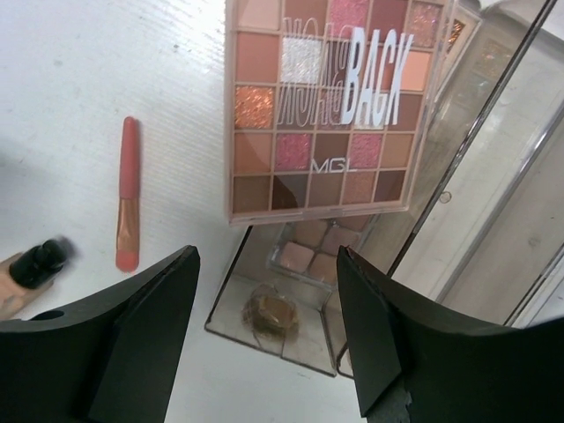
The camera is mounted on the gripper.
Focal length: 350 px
Determine where the multicolour eyeshadow palette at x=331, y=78 lies with respect to the gripper's fingertips, reporting x, y, z in cm with camera axes x forward, y left, z up.
Answer: -0.4, -2.7, 7.5
What would the camera-frame (x forward, y left, z up) coordinates of the beige foundation bottle be, in cm, if you shifted the origin to the gripper's fingertips?
Answer: 6.5, 15.3, -1.9
